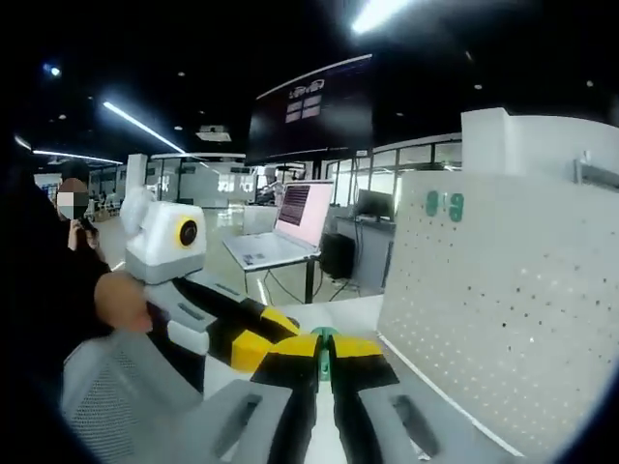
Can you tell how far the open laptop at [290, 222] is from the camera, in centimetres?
81.0 cm.
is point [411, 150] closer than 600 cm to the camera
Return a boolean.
True
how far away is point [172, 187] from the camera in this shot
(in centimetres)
The depth is 477.5 cm.
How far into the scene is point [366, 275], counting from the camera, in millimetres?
Depth: 2568 mm.
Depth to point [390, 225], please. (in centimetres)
About 262.6 cm from the camera.
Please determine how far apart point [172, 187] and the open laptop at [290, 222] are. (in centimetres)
Close to 604.5 cm.
